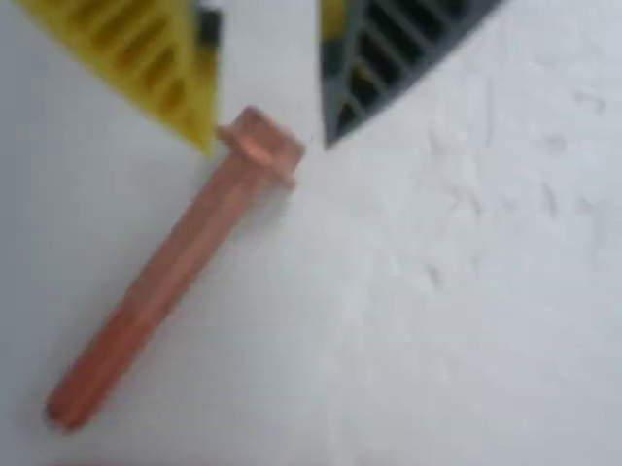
Give me the direct distance from the surface at (359, 363) to the surface at (319, 392). Use cm. 2.3cm
Is the gap between the camera and the surface at (16, 432) smaller than 39cm? True or false? True
Looking at this photo, what's the depth of the surface at (611, 121) in cm? 21.3cm
Give me the range from the camera to the surface at (295, 427). Use cm. 20.1cm
Please determine how far apart the surface at (408, 358) and the surface at (295, 427) are. Use cm. 6.0cm
How far are the surface at (611, 121) and the surface at (16, 432) from each other in cm? 32.2cm
